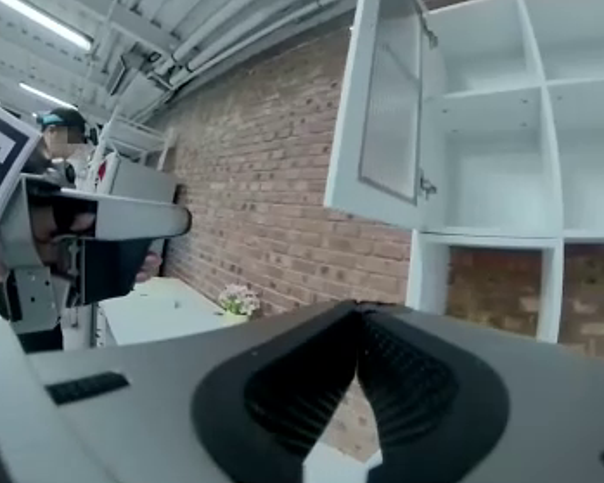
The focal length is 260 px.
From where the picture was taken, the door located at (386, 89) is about 0.4 m away.
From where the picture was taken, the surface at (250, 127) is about 1.6 m away.
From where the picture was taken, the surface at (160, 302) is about 1.4 m away.
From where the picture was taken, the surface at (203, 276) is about 1.7 m away.
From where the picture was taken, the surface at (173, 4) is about 1.6 m away.
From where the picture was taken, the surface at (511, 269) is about 0.6 m away.
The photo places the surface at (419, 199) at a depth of 0.5 m.
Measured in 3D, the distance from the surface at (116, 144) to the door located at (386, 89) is 3.4 m.
